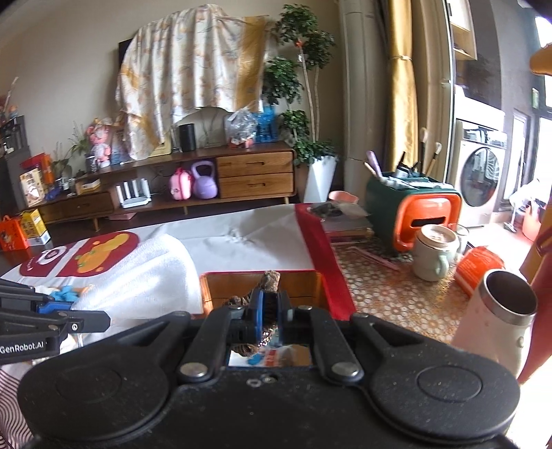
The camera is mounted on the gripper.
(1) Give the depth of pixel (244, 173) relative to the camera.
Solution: 1.628 m.
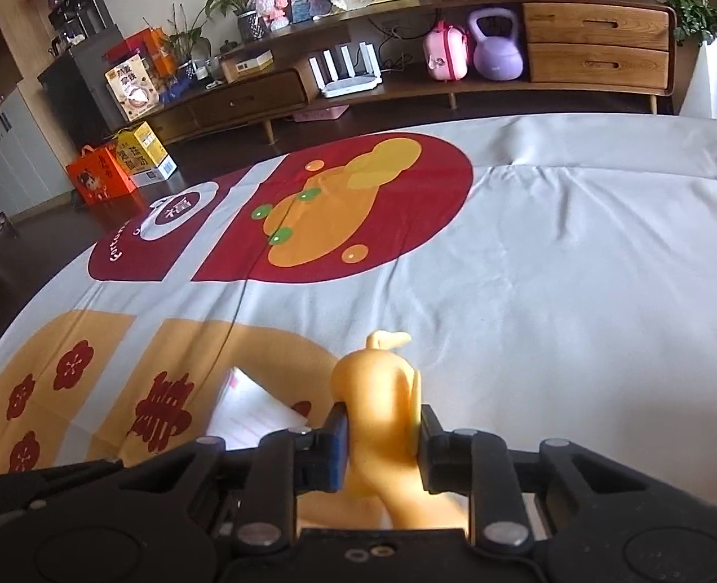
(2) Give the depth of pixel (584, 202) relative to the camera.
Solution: 0.257 m.
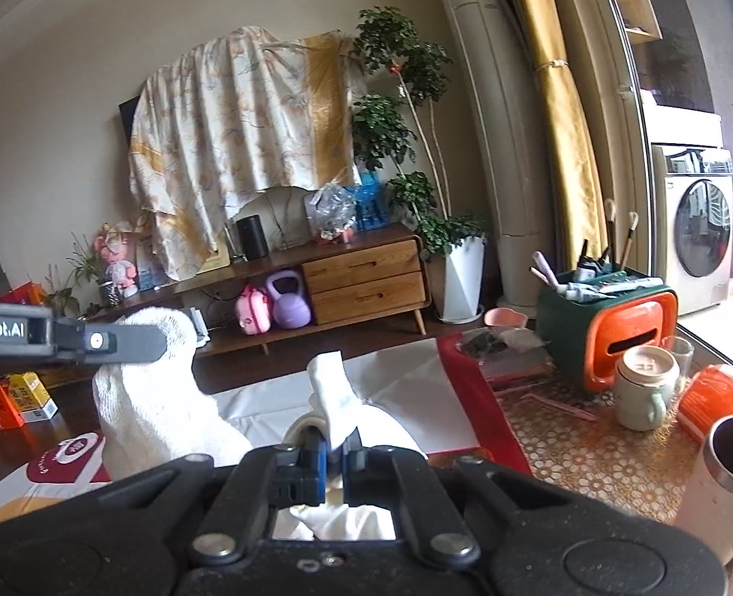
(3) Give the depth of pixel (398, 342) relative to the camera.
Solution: 1.760 m.
